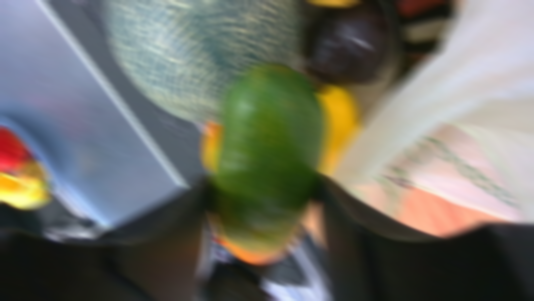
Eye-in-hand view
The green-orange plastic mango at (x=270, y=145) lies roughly 4.6 cm from the fingertips.
